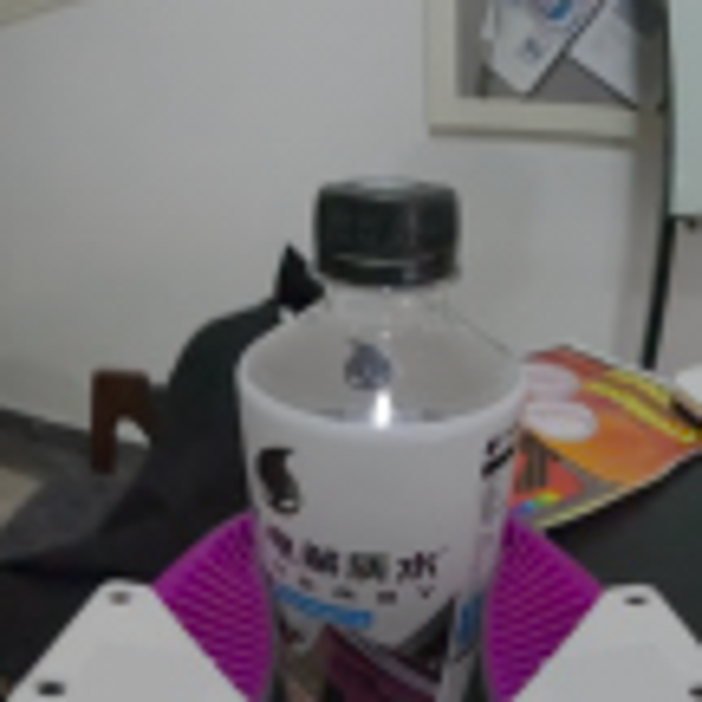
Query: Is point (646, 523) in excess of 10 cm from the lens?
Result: Yes.
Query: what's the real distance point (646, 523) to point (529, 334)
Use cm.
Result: 95.4
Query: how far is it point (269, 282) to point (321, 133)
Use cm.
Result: 36.7
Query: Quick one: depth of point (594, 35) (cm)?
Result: 92.4
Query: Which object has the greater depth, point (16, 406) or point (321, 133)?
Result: point (16, 406)
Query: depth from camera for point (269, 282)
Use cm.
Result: 131.5
